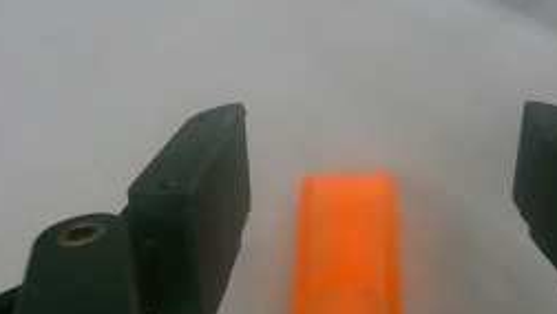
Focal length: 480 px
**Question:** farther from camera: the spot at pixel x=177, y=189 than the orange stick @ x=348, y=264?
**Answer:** No.

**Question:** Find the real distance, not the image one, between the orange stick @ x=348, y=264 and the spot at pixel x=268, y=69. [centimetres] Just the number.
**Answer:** 8

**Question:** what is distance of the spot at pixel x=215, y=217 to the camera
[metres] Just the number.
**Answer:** 0.08

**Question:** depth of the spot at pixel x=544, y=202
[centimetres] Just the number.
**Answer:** 9

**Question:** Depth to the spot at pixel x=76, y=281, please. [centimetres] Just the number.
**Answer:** 6

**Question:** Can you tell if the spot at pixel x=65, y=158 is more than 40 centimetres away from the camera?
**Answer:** No.

